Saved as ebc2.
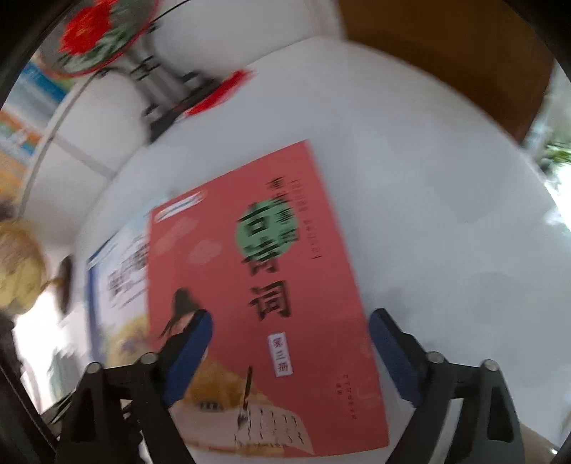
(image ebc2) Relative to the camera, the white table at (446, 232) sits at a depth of 11.9 cm.
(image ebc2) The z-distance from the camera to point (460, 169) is 12.4 cm.
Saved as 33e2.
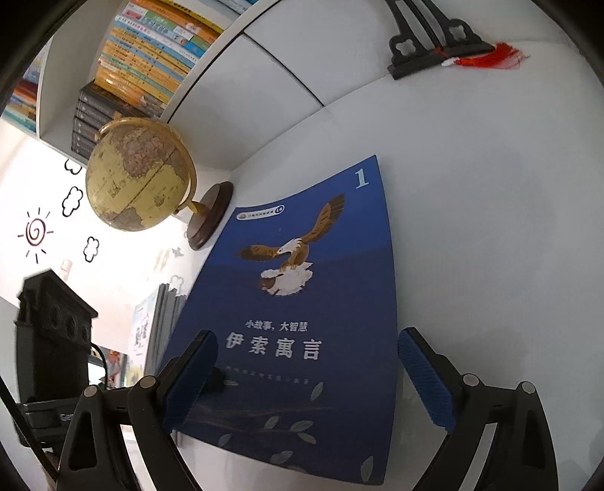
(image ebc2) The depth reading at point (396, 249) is 12.8 cm.
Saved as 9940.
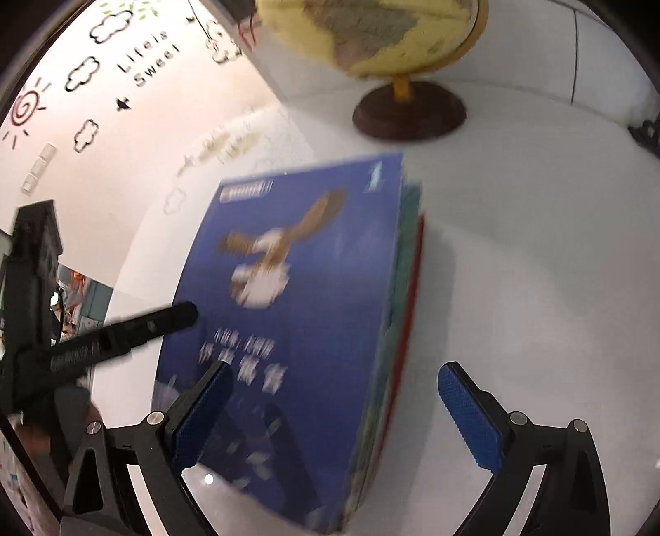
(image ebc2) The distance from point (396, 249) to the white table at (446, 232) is 4.0 cm.
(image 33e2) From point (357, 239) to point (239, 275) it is 10.5 cm.
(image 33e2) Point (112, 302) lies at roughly 107.8 cm from the camera.
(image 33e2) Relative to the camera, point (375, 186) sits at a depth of 16.3 cm.
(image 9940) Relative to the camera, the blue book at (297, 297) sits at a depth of 14.3 cm.
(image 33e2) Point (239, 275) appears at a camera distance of 19.7 cm.
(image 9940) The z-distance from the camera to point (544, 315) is 13.3 cm.
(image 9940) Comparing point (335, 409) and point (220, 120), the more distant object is point (220, 120).
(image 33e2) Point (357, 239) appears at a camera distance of 15.5 cm.
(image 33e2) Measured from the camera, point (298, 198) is 21.9 cm away.
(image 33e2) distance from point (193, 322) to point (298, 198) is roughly 15.0 cm
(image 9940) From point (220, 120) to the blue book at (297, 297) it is 156.6 cm.
